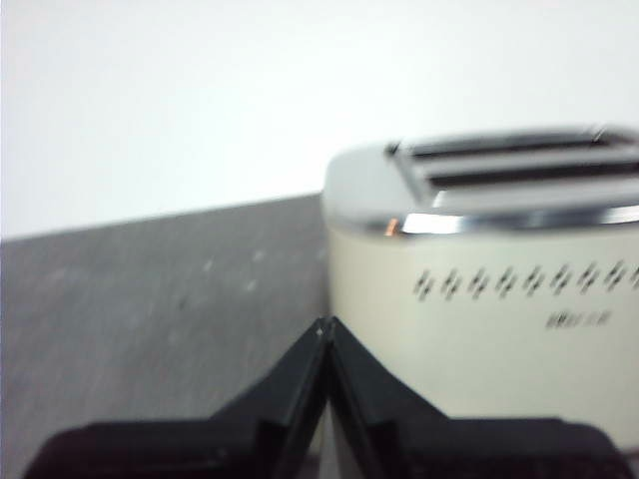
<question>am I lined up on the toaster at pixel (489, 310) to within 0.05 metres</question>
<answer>no</answer>
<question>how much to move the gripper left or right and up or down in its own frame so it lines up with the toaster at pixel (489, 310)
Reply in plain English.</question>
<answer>To center the toaster at pixel (489, 310) on the tool axis, the gripper moves 8.1 centimetres to the right and 4.1 centimetres down.</answer>
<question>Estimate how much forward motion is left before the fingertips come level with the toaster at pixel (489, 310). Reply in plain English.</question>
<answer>The forward distance from the fingertips along the gripper's axis to the toaster at pixel (489, 310) is 8.6 centimetres.</answer>
